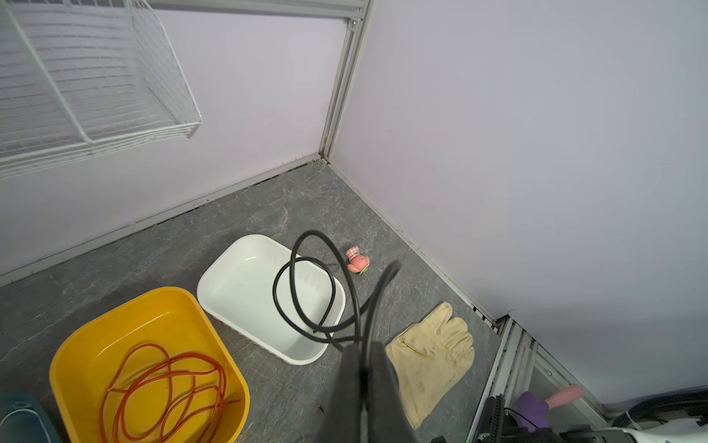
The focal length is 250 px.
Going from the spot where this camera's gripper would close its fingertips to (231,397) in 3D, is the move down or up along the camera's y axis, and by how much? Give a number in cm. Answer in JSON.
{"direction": "down", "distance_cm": 21.3}

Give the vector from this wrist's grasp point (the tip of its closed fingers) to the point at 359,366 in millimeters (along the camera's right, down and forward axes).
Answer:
(1, -5, -12)

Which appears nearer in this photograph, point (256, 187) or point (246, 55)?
point (246, 55)

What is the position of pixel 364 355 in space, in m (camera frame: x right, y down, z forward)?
(0.002, 0.043, 0.084)

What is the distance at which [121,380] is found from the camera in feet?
1.205

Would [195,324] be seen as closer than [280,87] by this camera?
Yes

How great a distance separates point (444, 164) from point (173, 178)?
0.614m

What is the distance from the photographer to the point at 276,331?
0.470 meters

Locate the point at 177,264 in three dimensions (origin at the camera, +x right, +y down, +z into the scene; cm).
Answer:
(-35.7, 8.6, 48.8)

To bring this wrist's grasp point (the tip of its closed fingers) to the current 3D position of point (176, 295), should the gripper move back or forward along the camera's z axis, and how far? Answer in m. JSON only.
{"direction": "forward", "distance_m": 0.316}

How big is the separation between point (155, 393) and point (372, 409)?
0.476 m

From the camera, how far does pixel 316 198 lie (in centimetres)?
70.9

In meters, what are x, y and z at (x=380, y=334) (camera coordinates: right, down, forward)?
(0.047, 0.234, 0.536)

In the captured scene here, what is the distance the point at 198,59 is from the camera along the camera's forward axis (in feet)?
1.402

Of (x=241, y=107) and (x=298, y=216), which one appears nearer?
(x=241, y=107)

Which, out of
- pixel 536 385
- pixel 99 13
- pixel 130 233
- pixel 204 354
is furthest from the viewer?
pixel 536 385

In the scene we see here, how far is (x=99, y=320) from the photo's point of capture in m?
0.351

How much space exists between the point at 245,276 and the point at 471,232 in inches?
21.34

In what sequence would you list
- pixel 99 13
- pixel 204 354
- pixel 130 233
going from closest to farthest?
pixel 99 13, pixel 204 354, pixel 130 233

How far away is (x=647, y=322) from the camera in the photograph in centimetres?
48.8

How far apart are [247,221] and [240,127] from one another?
8.03 inches

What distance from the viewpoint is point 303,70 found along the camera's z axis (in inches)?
23.50

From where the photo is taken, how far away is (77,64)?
33.0 cm

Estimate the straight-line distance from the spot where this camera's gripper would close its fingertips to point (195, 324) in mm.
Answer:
455

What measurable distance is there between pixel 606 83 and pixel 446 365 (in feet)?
1.821

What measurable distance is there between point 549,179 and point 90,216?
2.872 feet

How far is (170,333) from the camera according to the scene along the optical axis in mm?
417
